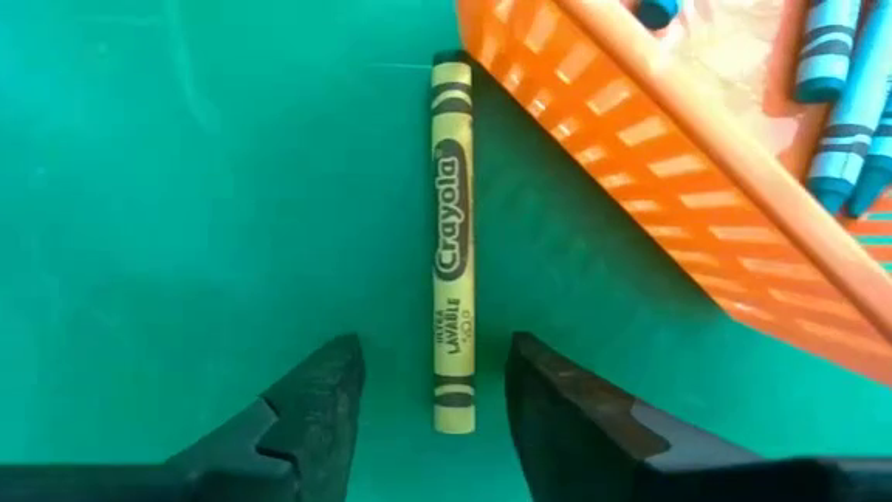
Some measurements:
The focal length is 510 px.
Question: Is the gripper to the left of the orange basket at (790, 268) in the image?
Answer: Yep

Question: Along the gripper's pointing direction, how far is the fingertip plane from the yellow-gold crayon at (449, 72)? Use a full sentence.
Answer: Counting only the direction the gripper points, the yellow-gold crayon is ahead of the jaw tips by 1.6cm.

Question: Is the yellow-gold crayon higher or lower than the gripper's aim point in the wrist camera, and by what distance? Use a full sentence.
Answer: The up/down move of the end effector in its own frame that lines it up with the yellow-gold crayon is 5.9cm up.

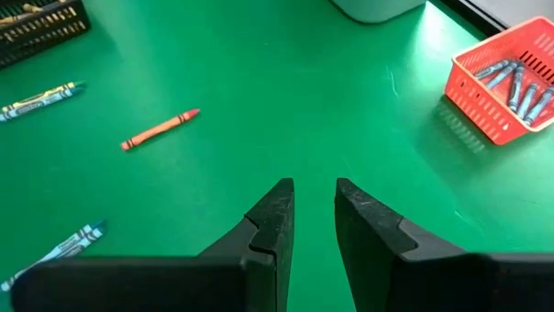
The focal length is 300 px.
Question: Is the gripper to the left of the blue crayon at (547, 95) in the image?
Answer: Yep

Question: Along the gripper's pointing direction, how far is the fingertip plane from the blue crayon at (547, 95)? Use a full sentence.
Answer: Counting only the direction the gripper points, the blue crayon at (547, 95) is ahead of the jaw tips by 26.1cm.

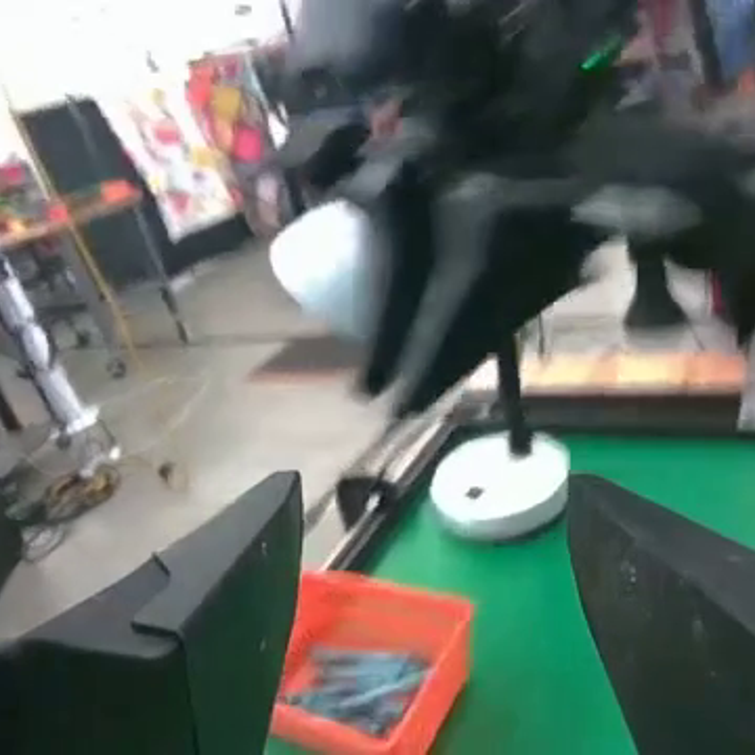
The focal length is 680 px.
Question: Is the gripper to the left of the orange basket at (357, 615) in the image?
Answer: Nope

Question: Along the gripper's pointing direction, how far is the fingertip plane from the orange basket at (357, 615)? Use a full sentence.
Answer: Counting only the direction the gripper points, the orange basket at (357, 615) is ahead of the jaw tips by 31.9cm.

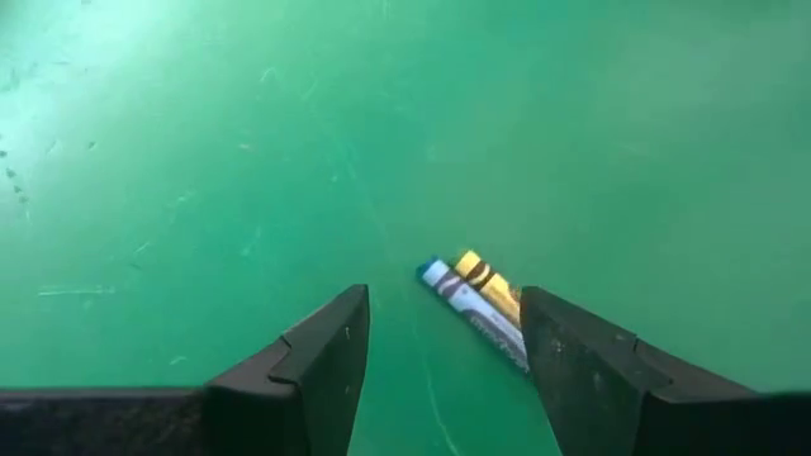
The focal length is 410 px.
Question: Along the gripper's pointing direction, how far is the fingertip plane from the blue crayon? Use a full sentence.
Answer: Counting only the direction the gripper points, the blue crayon is ahead of the jaw tips by 2.6cm.

